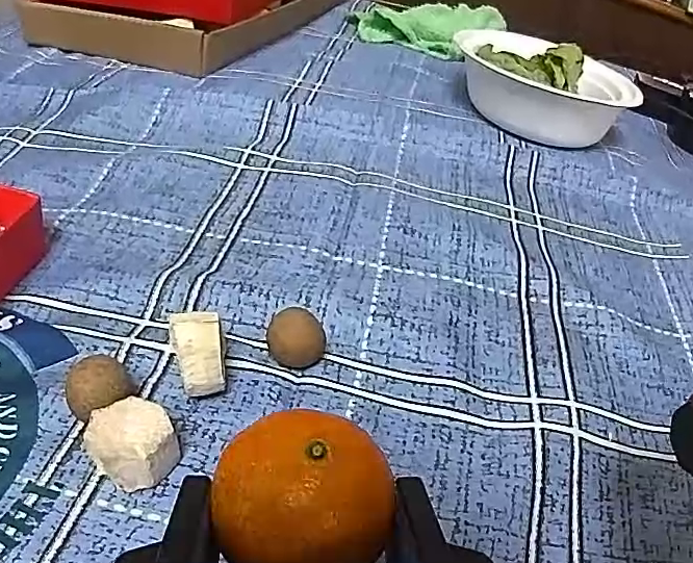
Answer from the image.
(1) Are the camera and the white bowl located at <546, 112> separated by more than 9.5 inches?
Solution: Yep.
(2) The point at <204, 515>: less than 2.7 inches from camera?
Solution: Nope.
(3) distance from camera to the cardboard box located at <182, 40>?
Solution: 18.1 inches.
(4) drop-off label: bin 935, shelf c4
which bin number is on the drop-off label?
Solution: the label says bin 935.
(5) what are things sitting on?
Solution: they're on a surface covered with a patterned blue cloth.
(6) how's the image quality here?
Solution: a bit soft and grainy
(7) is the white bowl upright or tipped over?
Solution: upright
